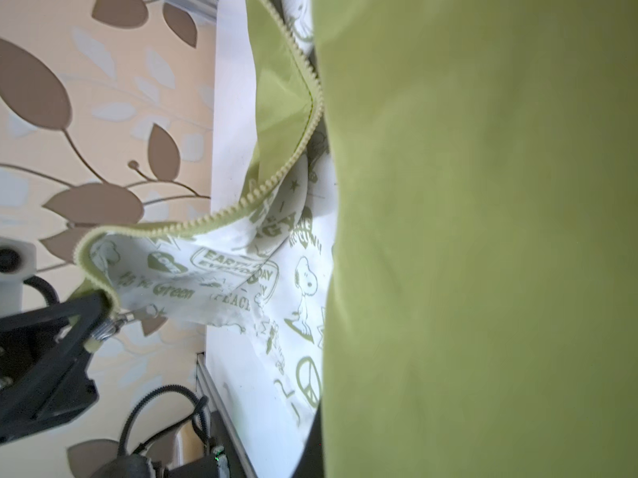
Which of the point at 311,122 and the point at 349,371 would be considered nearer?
the point at 349,371

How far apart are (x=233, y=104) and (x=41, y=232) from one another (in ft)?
1.281

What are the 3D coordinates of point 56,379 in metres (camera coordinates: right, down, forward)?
(-0.176, 0.089, 0.201)

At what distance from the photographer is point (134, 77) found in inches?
22.19

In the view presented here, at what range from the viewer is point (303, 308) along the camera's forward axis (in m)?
0.205

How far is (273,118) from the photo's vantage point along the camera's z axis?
0.195m

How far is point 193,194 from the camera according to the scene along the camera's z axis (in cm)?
61.7

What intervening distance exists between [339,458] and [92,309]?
0.695ft

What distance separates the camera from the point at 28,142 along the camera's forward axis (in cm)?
49.3

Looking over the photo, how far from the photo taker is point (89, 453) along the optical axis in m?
0.534

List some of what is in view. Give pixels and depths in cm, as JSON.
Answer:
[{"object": "cream zipper teeth", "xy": [241, 202], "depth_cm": 12.9}, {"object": "small metal slider", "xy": [117, 323], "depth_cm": 21.2}]

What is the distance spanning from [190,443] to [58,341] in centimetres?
34.9

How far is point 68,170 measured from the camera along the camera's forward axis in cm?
51.6

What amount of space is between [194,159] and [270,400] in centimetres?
52.3

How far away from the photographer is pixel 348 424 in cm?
7.1

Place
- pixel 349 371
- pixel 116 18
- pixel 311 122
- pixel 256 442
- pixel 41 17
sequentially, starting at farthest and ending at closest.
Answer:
1. pixel 116 18
2. pixel 41 17
3. pixel 256 442
4. pixel 311 122
5. pixel 349 371

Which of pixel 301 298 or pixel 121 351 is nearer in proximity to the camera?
pixel 301 298

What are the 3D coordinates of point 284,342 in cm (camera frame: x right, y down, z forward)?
(-2.6, 7.8, 22.1)
